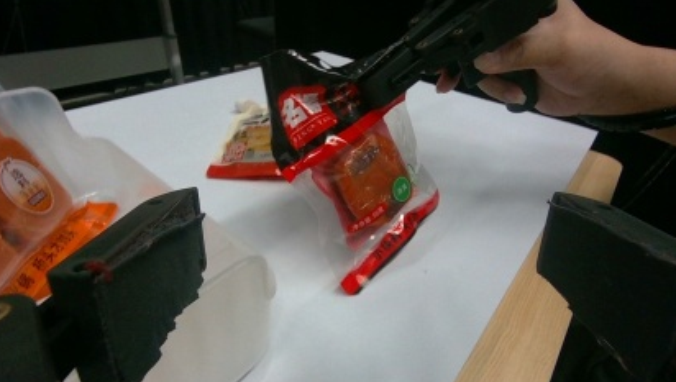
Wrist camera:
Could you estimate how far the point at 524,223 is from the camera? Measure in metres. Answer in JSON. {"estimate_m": 0.310}
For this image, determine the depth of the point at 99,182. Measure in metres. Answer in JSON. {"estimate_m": 0.287}
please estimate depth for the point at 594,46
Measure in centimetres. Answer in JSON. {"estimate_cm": 23.2}
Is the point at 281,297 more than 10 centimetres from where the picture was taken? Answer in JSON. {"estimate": true}
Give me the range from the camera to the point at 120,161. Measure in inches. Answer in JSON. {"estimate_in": 10.4}
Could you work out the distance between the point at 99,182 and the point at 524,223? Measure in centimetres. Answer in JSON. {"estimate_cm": 35.9}
